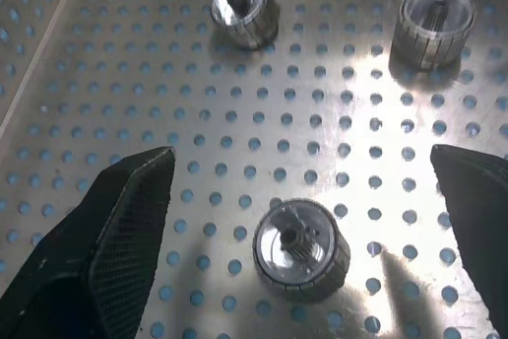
estimated width of the metal rollers (m) ... 0.04
deeper object, the metal rollers vs the steel tray ... steel tray
real distance the metal rollers to the steel tray (m) ... 0.04
